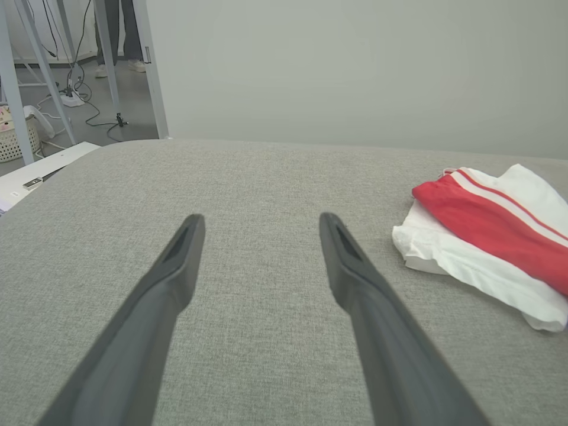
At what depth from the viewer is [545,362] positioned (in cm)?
18.6

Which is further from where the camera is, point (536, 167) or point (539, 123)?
point (539, 123)

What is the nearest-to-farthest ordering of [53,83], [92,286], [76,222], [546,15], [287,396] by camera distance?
[287,396], [92,286], [76,222], [546,15], [53,83]

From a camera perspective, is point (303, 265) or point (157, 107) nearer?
point (303, 265)

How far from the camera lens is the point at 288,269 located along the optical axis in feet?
0.73

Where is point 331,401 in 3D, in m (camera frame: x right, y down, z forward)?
(0.025, 0.102, 0.161)

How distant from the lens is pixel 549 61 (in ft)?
1.70

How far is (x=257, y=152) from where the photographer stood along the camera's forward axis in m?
0.38

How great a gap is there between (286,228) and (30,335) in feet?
0.66

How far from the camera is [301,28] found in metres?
0.51

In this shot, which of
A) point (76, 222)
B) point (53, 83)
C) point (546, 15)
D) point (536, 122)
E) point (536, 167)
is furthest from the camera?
point (53, 83)

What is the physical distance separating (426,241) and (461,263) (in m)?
0.03

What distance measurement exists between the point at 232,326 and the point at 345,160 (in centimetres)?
26.2

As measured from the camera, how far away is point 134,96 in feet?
5.14

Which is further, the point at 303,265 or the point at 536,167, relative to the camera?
the point at 536,167

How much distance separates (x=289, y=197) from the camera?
293 mm

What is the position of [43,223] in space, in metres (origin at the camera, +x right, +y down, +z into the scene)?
(-0.233, 0.011, 0.251)

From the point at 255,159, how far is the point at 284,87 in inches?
11.15

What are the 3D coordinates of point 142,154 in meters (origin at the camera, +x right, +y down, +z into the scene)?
(-0.191, -0.079, 0.367)

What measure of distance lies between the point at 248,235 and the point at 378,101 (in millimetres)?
461

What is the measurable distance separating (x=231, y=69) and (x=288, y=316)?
20.47 inches

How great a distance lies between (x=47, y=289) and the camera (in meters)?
0.19

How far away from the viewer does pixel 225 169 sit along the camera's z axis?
13.16 inches
